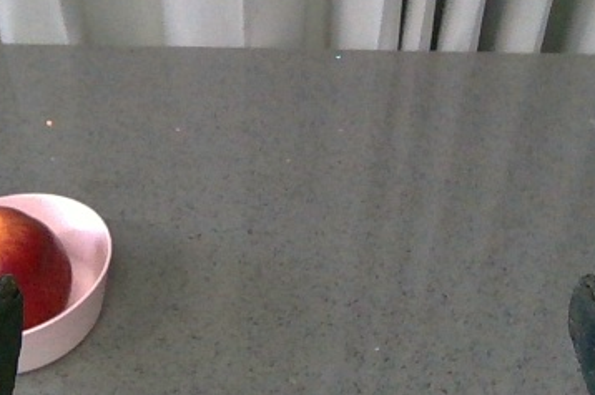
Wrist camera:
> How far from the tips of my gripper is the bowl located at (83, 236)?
349 mm
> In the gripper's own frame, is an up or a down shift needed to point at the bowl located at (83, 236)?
down
